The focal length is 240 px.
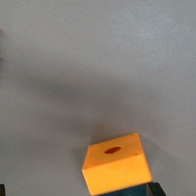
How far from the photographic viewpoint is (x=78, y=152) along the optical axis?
1.120ft

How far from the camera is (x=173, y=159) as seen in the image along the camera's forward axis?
1.095ft

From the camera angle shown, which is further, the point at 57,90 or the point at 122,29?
the point at 57,90

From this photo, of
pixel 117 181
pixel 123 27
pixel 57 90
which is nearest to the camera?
pixel 117 181

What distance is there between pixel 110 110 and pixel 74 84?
6.1cm

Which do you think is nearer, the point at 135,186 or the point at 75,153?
the point at 135,186

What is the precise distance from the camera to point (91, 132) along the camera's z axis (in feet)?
1.097

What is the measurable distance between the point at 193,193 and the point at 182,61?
0.612ft

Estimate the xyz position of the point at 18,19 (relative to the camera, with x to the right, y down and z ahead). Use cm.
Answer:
(-10.5, -10.3, 31.3)

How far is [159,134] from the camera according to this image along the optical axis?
12.94 inches

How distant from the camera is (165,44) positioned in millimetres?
307

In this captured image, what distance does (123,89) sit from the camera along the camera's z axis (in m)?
0.321

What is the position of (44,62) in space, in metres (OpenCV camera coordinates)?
(-0.072, -0.047, 0.321)

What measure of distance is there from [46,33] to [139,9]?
0.124 m

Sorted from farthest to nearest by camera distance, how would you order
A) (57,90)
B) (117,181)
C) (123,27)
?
1. (57,90)
2. (123,27)
3. (117,181)

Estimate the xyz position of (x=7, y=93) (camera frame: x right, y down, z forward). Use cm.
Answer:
(-12.7, -0.6, 33.3)

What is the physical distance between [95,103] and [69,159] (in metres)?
0.092

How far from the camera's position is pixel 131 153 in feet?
0.885

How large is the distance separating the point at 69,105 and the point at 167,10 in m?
0.174

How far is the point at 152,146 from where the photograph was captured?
332mm

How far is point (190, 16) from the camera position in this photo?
0.298 m

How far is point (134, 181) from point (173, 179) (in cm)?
10.5

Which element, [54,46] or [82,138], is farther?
[82,138]
